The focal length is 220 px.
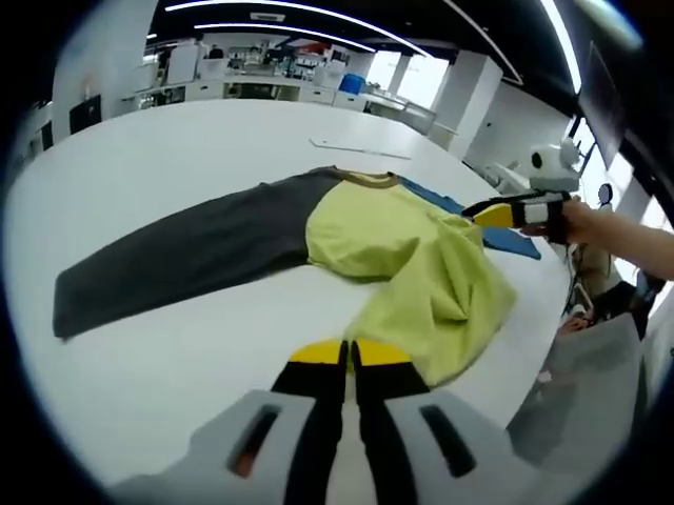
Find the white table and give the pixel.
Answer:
[158, 158]

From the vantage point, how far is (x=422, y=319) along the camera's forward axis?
157 millimetres

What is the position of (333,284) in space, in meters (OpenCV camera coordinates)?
(-0.013, 0.036, 0.209)

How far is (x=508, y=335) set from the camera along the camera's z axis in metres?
0.216

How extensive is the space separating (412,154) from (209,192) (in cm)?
60.5

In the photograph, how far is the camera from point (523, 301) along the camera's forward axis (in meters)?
0.277

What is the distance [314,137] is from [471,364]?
1.796 feet

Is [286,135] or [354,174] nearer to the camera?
[354,174]

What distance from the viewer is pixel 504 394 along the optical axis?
6.04 inches

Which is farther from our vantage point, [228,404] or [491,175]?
[491,175]

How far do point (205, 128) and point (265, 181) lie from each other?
0.327 meters

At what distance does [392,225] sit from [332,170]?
0.470ft

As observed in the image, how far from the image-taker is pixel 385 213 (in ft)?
1.046

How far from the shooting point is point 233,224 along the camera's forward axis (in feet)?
0.719

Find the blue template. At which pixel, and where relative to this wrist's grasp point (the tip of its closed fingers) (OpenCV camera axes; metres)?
(506, 240), offset (0.363, -0.064, 0.285)

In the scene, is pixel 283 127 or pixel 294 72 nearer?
pixel 283 127

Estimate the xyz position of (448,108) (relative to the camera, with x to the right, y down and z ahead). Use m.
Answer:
(2.013, -2.733, 3.463)

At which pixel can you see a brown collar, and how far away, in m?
(369, 180), 0.376 m

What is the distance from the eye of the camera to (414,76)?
4.655 meters

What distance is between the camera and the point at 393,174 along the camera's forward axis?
42.7 centimetres

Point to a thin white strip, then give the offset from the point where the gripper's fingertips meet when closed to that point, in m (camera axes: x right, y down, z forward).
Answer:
[358,147], offset (0.032, -0.299, 0.398)
